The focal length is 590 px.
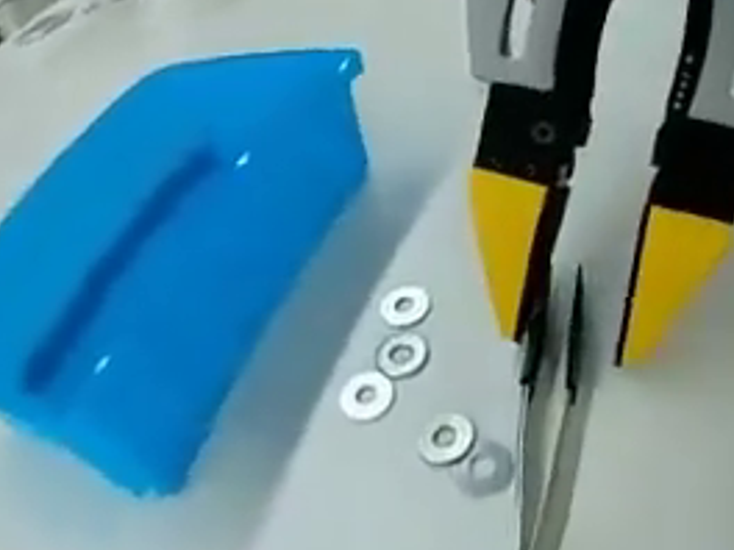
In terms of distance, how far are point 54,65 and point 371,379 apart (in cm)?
60.9

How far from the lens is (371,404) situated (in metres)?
0.170

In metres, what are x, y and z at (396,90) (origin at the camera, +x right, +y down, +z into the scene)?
(0.012, -0.096, 0.296)

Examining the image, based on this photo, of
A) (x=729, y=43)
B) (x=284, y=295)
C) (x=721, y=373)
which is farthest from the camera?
(x=284, y=295)

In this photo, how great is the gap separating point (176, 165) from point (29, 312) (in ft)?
0.333

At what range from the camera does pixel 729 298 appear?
0.529 feet

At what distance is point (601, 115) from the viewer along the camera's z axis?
0.244 meters

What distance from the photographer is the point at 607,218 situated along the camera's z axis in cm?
19.9

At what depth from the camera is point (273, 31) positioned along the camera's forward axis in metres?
0.410

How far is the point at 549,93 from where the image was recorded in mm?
131

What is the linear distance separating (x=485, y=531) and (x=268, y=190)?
0.122m

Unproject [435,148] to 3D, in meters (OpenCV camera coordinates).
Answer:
(0.028, -0.055, 0.251)

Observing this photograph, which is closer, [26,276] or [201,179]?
[26,276]

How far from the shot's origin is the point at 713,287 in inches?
6.55

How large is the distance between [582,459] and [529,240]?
0.060m

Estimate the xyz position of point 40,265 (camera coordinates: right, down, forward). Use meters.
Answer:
(-0.140, -0.009, 0.221)

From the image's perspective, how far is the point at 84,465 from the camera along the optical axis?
7.27 inches

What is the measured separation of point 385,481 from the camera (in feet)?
0.499

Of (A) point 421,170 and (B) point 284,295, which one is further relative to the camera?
(A) point 421,170

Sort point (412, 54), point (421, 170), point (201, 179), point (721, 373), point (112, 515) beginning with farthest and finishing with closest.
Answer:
1. point (412, 54)
2. point (201, 179)
3. point (421, 170)
4. point (112, 515)
5. point (721, 373)

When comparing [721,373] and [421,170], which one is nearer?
[721,373]

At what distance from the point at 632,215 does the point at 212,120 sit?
195 millimetres

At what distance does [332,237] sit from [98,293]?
4.23 inches
